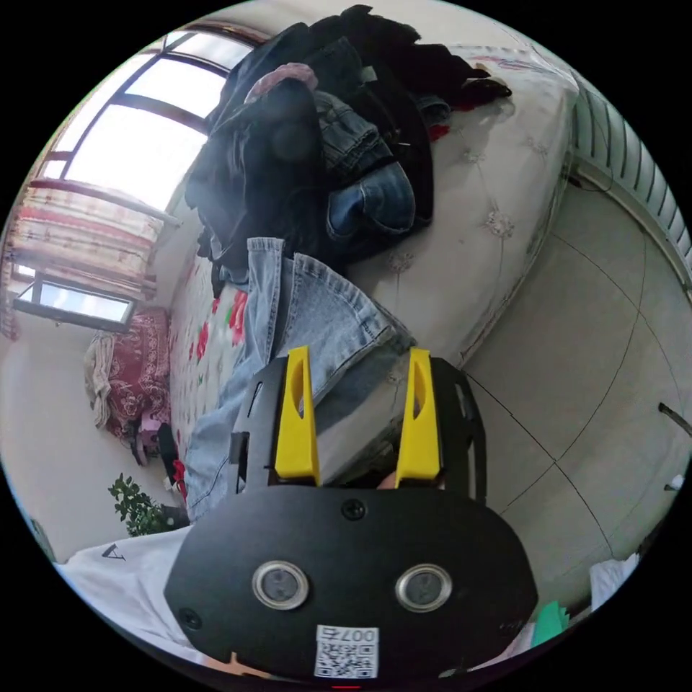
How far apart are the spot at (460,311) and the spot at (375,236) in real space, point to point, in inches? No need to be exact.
5 inches

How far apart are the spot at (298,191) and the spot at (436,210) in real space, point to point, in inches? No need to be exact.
6 inches

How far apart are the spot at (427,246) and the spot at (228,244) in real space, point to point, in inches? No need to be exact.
16 inches

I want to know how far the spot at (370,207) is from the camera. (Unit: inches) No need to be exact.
6 inches

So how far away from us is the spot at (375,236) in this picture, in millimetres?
197 millimetres

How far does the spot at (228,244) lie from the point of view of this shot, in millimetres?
358 millimetres

